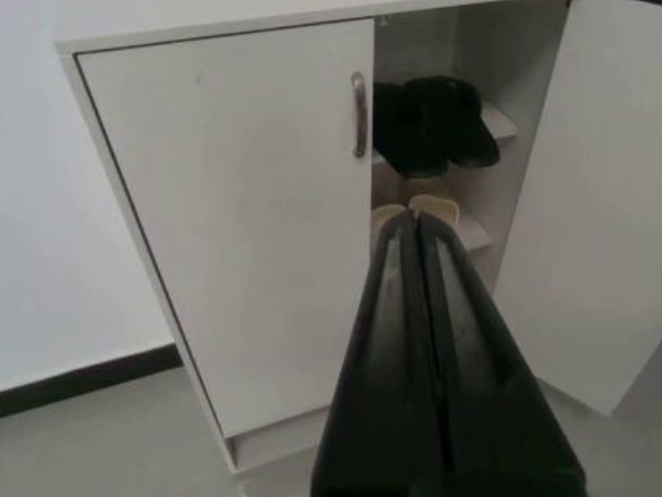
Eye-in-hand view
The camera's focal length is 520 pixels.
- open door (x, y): (661, 165)
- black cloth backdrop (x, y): Not in view
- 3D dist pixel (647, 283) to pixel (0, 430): 100 centimeters
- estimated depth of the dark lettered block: No dark lettered block in view
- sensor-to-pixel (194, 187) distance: 45 centimeters
